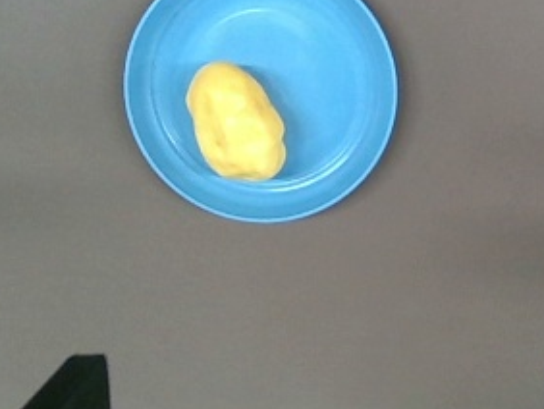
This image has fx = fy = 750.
How much jaw opening does the potato at [236, 120] require?
59 millimeters
Guess how far the plate at [344, 35] is from the lens.
552 millimeters
Please, the length of the potato at [236, 120]?
87 millimeters
What depth would a depth sensor at the camera report for the potato at [236, 120]?
514 millimeters
